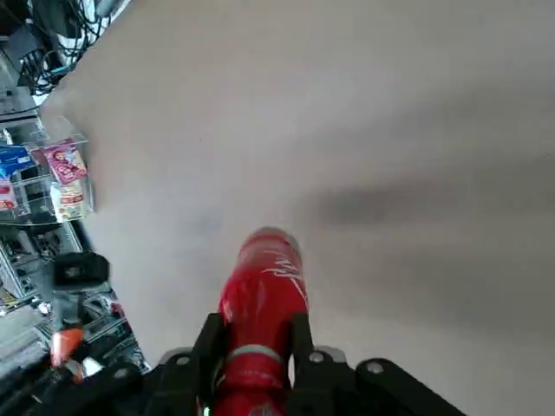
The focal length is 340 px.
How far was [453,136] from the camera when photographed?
1.219 feet

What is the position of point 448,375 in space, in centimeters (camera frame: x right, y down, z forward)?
(24.8, 24.2, 48.4)

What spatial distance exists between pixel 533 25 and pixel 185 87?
1.769 feet

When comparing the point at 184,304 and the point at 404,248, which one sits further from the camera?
the point at 184,304

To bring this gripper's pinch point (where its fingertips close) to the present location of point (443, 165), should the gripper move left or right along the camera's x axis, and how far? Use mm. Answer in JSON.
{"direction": "right", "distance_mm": 201}

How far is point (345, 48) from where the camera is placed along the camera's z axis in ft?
1.362

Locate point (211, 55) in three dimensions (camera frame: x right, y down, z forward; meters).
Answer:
(-0.115, -0.263, 0.571)

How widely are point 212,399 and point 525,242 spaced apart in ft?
1.259

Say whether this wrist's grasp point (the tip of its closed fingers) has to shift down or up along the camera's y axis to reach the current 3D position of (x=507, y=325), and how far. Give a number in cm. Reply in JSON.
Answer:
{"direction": "down", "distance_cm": 8.7}

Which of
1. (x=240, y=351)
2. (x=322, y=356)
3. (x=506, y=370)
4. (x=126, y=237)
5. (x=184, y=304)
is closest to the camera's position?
(x=322, y=356)

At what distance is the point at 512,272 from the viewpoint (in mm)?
382

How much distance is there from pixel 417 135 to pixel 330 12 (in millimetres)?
186

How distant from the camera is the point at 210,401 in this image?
0.117 m

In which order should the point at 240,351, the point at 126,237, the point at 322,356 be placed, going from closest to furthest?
the point at 322,356 < the point at 240,351 < the point at 126,237

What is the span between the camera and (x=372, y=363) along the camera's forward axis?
10.3 centimetres

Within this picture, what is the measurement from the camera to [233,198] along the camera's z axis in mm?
663

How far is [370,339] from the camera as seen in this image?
0.557m

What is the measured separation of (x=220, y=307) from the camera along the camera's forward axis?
6.58 inches

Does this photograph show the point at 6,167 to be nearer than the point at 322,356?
No

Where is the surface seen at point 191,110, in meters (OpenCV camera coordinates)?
(-0.171, -0.194, 0.655)

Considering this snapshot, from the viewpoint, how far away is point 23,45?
3.296ft

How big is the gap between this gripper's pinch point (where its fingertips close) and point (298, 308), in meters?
0.020

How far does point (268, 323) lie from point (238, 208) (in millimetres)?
530

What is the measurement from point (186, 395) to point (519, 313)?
44.2cm

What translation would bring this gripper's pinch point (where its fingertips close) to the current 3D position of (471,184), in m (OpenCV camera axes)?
(0.227, -0.083, 0.222)

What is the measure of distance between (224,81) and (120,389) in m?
0.550
